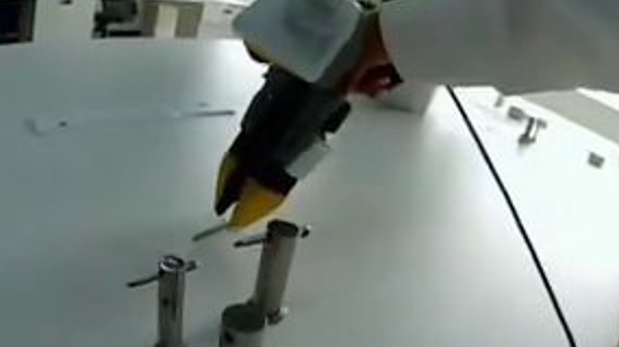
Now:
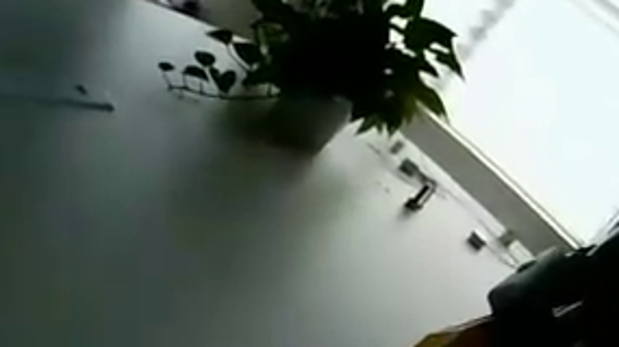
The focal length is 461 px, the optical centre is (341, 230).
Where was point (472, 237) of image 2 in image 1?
[591, 156]
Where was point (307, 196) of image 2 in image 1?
[419, 142]
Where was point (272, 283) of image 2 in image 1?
[400, 198]
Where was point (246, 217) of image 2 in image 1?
[368, 161]
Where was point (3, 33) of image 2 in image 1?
[121, 85]
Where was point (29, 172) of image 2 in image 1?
[180, 158]
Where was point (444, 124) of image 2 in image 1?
hidden
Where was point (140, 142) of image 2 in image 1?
hidden
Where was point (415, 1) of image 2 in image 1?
out of view
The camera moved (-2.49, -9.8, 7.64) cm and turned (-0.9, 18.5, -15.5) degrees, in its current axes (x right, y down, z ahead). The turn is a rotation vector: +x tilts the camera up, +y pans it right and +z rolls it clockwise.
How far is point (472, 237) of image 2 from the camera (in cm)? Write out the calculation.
Match in image 1: (591, 156)
Lens distortion: too large to triangulate
Depth ≈ 119.2 cm
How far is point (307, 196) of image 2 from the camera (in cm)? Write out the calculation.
Match in image 1: (419, 142)
Lens distortion: small
Without the rotation = (419, 142) rotated by (0.9, -18.5, 15.5) degrees = (292, 139)
Disparity in y = 139 - 196 = -57 px
Pixels from centre = 139 - 230 = -91 px
Depth = (focal length · move down - pixels from centre · move ahead) / disparity = (461 · (-9.8) - (-91) · 7.64) / (-57) = (-4517.8 - (-695.24)) / (-57) = -3822.56 / (-57) = 67.1 cm
